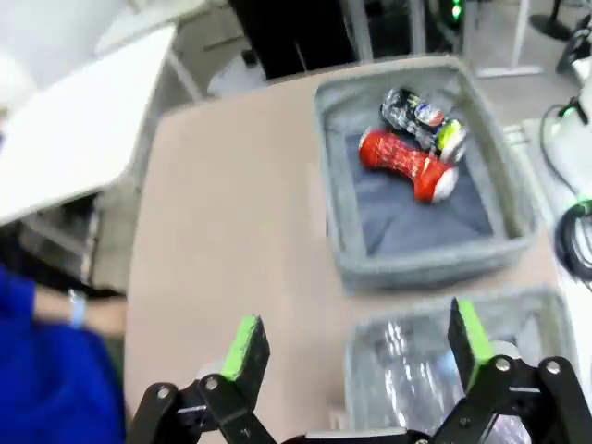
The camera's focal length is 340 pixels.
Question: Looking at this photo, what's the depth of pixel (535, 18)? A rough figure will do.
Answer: 168 centimetres

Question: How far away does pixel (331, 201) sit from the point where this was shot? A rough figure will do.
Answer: 35 centimetres

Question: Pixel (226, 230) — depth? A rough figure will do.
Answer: 46 centimetres

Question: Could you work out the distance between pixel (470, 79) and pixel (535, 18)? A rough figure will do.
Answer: 244 centimetres

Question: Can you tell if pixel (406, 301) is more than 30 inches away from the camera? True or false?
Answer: false

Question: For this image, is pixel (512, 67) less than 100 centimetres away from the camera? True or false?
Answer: false

